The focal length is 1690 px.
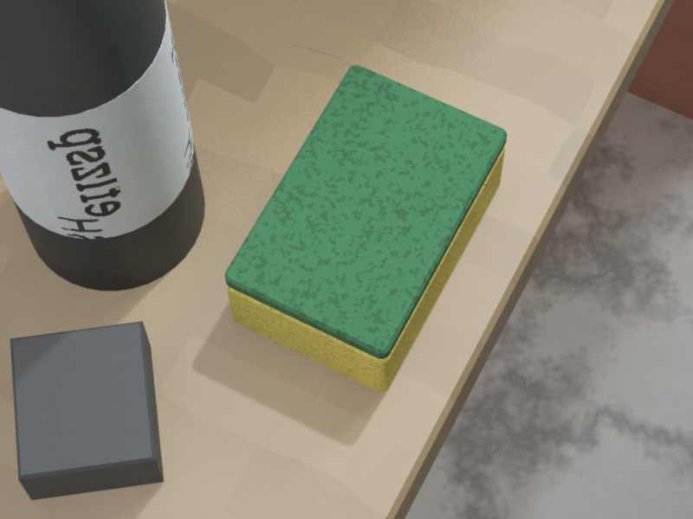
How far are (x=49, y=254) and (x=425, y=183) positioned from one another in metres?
0.123

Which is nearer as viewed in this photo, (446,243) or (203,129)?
(446,243)

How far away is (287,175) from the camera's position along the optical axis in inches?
20.90

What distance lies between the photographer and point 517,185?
0.568m

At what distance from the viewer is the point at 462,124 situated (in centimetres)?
53.7

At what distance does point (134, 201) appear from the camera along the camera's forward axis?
503 mm

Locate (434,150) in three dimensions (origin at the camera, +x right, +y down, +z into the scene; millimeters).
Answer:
(28, -34, 534)

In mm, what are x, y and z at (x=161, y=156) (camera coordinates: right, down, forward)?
(-54, -30, 495)

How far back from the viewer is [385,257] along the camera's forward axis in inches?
20.40

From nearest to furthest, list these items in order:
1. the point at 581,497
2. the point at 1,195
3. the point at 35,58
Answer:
the point at 35,58 → the point at 1,195 → the point at 581,497

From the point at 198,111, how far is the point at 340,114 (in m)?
0.065

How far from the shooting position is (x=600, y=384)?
1462 mm

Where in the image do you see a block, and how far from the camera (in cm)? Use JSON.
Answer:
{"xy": [85, 411], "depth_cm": 51.2}

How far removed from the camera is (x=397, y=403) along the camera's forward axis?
0.536 metres

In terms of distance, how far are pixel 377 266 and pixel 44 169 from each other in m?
0.106

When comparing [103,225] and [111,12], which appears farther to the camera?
[103,225]

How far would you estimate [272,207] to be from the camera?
52.6 cm

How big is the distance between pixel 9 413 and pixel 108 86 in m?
0.139
